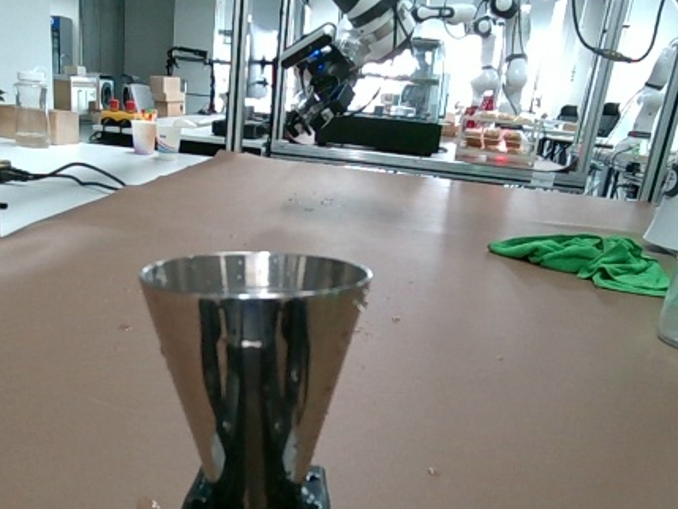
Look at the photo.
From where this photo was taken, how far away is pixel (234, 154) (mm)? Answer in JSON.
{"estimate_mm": 1790}
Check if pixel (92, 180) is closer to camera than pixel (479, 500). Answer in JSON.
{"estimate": false}
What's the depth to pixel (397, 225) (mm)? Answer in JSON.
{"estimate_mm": 1059}
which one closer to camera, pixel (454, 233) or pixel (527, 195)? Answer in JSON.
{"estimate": "pixel (454, 233)"}
